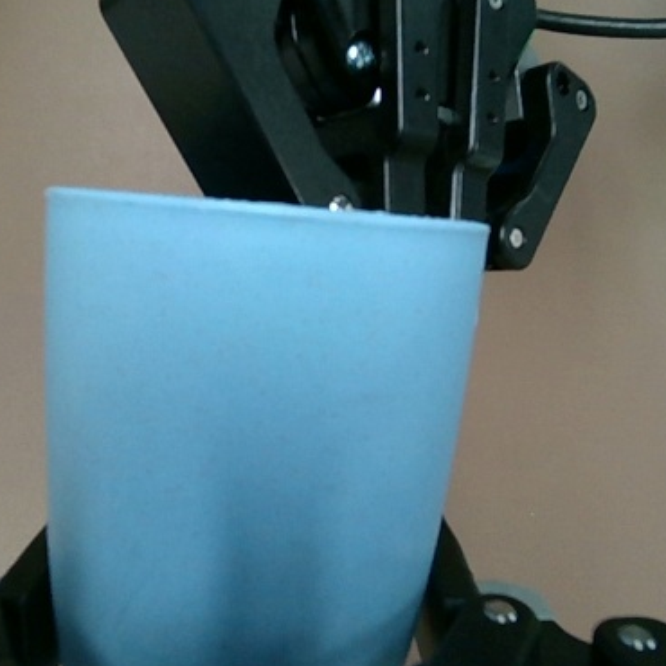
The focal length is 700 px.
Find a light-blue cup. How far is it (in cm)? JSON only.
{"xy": [260, 362], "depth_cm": 9.5}
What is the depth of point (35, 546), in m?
0.14
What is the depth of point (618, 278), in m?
0.59
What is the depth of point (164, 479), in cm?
9.9
